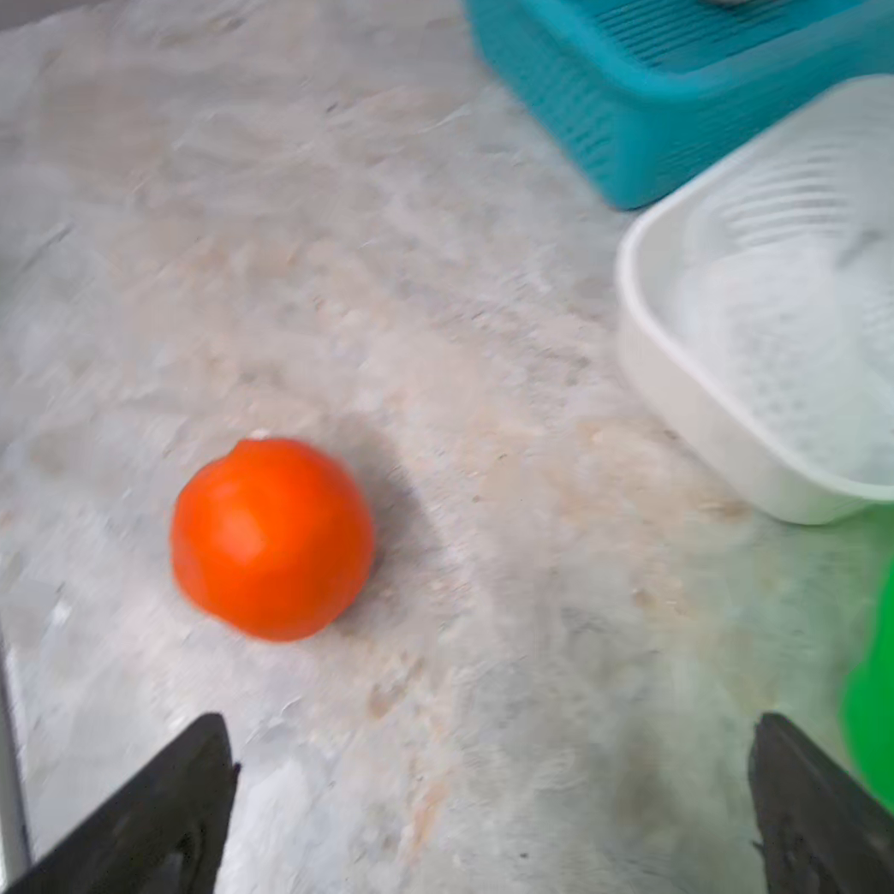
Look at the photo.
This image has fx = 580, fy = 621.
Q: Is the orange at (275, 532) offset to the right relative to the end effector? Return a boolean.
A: False
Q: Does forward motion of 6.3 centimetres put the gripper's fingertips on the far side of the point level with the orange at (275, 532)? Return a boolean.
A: False
